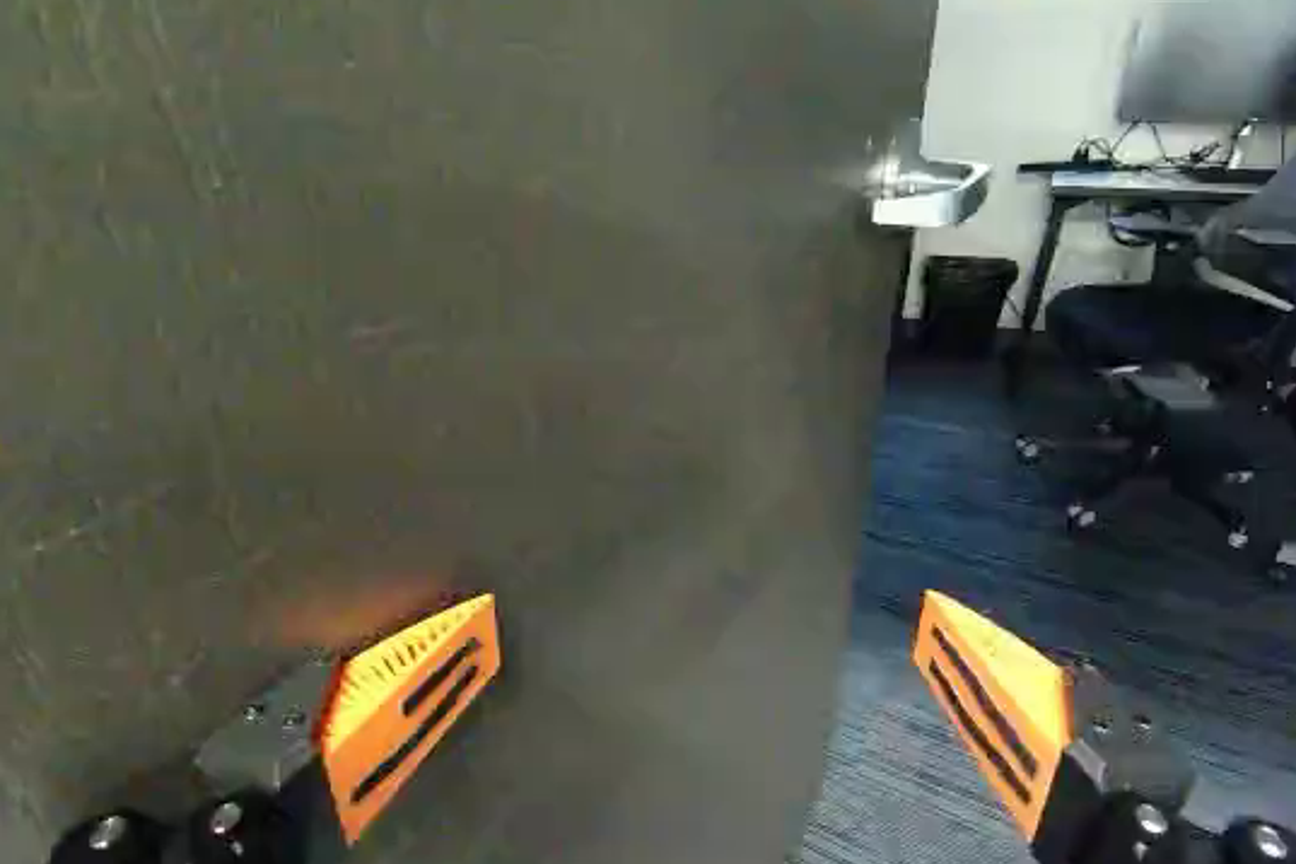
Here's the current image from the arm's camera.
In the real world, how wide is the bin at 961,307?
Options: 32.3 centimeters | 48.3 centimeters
32.3 centimeters
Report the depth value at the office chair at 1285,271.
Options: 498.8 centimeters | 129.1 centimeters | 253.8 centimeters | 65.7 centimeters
129.1 centimeters
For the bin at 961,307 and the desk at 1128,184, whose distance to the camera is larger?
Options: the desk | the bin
the bin
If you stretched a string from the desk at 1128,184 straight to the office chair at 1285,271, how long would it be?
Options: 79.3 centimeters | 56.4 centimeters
79.3 centimeters
